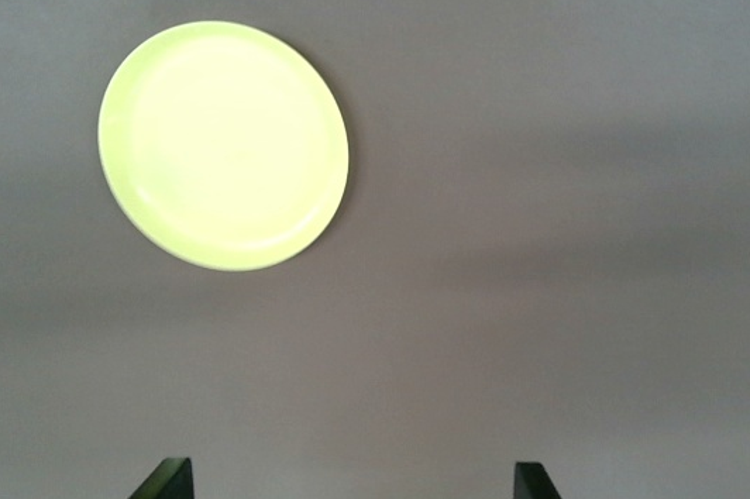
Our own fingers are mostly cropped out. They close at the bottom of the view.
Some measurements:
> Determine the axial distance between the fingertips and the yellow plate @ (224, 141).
0.276 m.
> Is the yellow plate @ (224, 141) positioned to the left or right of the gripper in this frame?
Left.
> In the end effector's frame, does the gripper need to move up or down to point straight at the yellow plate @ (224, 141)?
Up.
